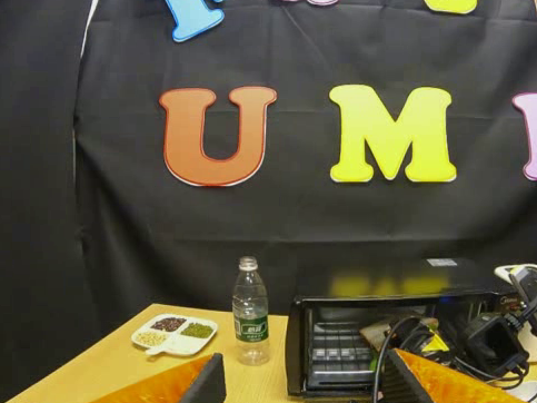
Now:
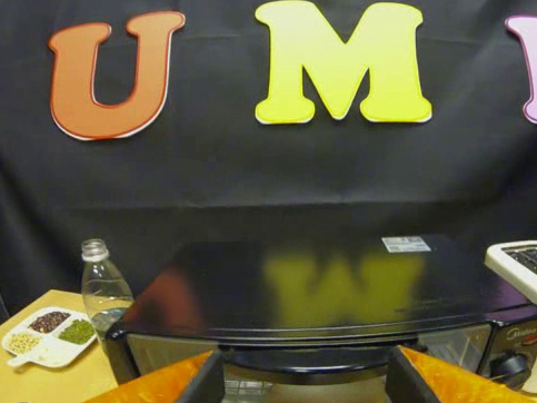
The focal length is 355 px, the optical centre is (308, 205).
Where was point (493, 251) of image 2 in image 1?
[498, 270]
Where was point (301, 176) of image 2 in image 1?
[364, 219]
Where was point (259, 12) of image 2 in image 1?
[332, 94]
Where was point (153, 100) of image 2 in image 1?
[253, 159]
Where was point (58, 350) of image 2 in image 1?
[184, 343]
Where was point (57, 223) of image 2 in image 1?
[164, 249]
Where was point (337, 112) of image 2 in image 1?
[389, 175]
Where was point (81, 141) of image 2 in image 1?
[191, 186]
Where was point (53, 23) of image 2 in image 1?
[162, 83]
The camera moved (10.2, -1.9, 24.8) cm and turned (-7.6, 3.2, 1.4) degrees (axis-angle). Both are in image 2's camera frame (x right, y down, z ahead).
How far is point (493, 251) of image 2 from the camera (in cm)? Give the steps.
Match in image 1: (498, 270)
Lens distortion: too large to triangulate
Depth ~ 43.0 cm
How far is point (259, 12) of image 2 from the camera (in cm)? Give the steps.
Match in image 1: (332, 94)
Lens distortion: too large to triangulate
Depth ~ 58.5 cm
